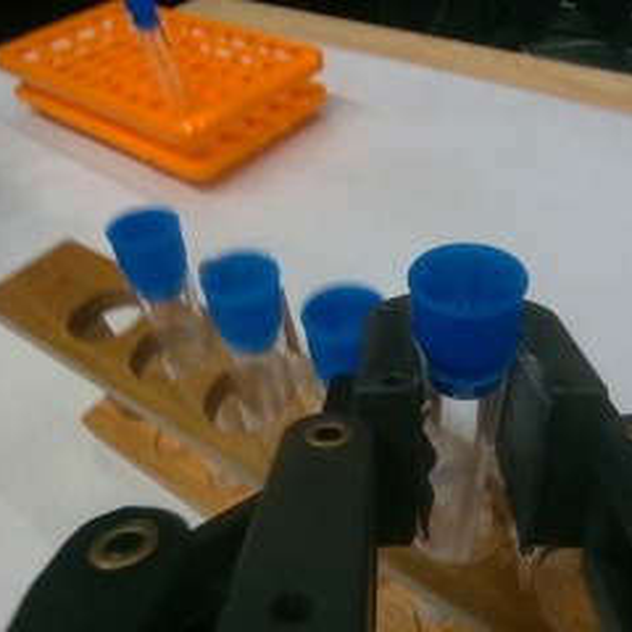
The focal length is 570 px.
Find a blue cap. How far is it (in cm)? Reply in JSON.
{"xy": [467, 280], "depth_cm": 8.2}
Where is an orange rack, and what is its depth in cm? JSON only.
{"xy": [77, 59], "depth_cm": 41.2}
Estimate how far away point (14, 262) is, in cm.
33.1
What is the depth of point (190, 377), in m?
0.150
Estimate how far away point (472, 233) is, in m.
0.315
